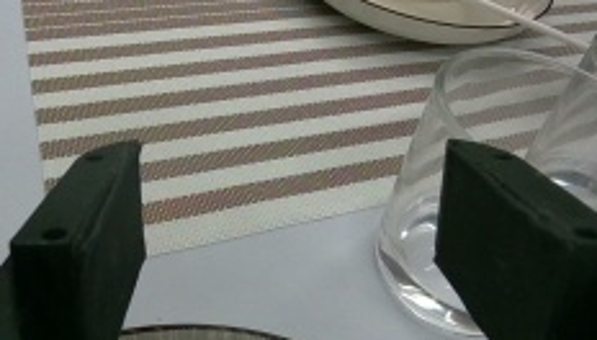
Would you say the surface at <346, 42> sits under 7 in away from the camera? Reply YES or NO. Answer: NO.
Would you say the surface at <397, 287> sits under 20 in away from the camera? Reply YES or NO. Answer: YES.
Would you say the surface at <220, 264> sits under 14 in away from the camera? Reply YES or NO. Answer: YES.
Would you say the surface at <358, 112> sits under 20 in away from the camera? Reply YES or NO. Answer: YES.
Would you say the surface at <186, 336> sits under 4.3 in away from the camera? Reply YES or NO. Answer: NO.
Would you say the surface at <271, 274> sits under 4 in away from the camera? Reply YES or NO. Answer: NO.
